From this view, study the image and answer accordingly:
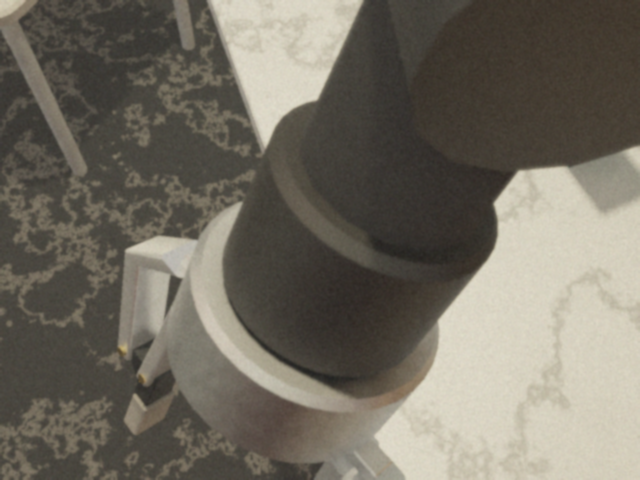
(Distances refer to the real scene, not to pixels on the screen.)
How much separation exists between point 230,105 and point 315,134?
1.465 meters

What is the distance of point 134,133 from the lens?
1.570 metres

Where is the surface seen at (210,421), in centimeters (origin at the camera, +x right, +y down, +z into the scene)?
(-3.2, 5.3, 22.2)

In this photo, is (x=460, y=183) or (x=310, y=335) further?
(x=310, y=335)

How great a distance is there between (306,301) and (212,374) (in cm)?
4.2

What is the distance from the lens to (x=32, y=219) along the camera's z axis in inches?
58.05

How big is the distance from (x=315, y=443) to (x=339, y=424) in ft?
0.040

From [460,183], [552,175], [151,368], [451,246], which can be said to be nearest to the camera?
[460,183]

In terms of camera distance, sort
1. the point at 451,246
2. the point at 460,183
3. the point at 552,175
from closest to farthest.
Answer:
the point at 460,183 < the point at 451,246 < the point at 552,175

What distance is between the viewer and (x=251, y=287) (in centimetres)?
19.8

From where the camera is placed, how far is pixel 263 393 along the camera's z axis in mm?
203

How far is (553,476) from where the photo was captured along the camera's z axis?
577mm

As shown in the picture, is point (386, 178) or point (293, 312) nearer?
point (386, 178)

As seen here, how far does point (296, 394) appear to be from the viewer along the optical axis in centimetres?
20.1

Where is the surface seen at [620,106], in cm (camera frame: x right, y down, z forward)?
(5.7, -2.5, 14.2)

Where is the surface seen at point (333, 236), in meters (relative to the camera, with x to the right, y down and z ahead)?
(0.003, -0.001, 0.173)

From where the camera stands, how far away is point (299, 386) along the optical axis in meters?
0.202

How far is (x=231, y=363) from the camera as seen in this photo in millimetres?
203

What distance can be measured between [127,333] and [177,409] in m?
1.056

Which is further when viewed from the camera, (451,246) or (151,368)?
(151,368)

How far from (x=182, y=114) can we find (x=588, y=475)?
1215 mm

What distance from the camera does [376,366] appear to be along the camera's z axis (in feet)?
0.676

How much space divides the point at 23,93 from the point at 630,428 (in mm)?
1415
